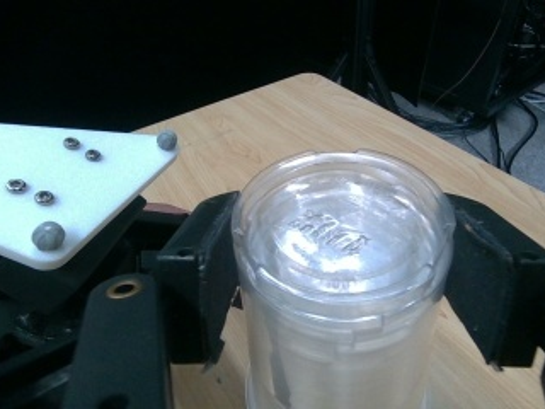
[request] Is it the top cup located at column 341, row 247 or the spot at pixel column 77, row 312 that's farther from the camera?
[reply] The spot at pixel column 77, row 312.
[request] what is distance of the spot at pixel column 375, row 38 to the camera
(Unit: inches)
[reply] Around 55.4 inches.
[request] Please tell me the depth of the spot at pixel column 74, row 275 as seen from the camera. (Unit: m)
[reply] Around 0.129 metres.
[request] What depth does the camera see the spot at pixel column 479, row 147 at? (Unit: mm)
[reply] Around 1399 millimetres.
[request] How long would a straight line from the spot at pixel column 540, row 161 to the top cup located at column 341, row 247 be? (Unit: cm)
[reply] Around 159.1 centimetres.
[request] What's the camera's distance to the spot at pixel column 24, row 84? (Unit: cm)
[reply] Around 87.4 centimetres.
